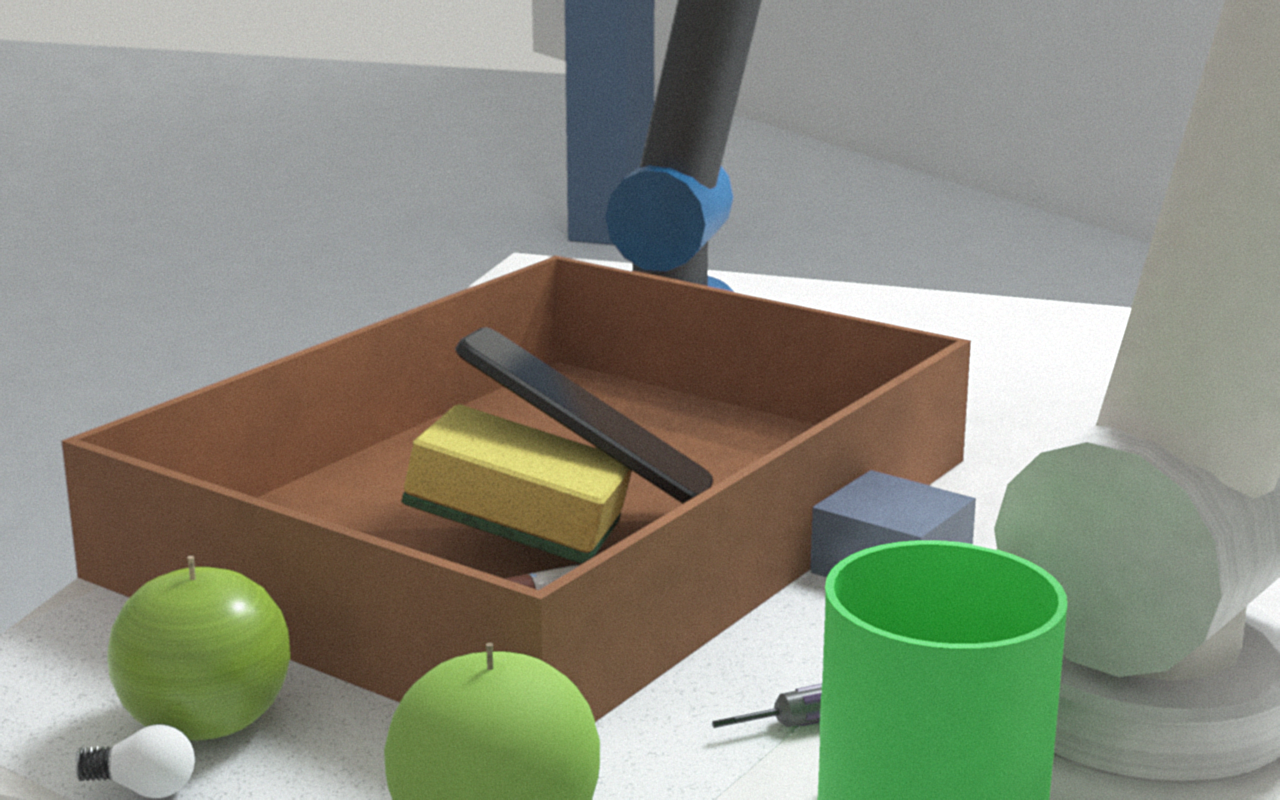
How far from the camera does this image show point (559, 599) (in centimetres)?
76.8

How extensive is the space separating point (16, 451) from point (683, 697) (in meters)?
2.155

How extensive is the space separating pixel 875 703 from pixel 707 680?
17.0 cm

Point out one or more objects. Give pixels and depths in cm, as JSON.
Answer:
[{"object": "phone", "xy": [584, 414], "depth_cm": 95.1}, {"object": "sponge", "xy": [516, 483], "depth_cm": 91.1}]

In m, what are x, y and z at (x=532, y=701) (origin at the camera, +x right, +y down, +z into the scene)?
(-0.040, 0.111, 0.687)

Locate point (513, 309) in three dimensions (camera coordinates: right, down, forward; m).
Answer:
(-0.081, -0.058, 1.189)

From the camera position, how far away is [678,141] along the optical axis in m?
1.227

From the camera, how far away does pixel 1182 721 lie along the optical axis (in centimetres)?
75.2

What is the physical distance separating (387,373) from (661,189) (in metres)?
0.242

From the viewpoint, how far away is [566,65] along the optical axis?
12.155 ft

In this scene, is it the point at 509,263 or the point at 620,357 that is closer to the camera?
the point at 620,357

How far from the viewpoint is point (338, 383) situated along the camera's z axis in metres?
1.067

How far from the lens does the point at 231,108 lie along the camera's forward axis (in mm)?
5083

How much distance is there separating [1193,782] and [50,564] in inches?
75.41

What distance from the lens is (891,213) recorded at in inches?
159.39

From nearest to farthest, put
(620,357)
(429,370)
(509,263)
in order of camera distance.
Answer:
1. (429,370)
2. (620,357)
3. (509,263)

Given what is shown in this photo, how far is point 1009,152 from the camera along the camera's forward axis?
4131mm

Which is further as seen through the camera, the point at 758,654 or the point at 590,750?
the point at 758,654
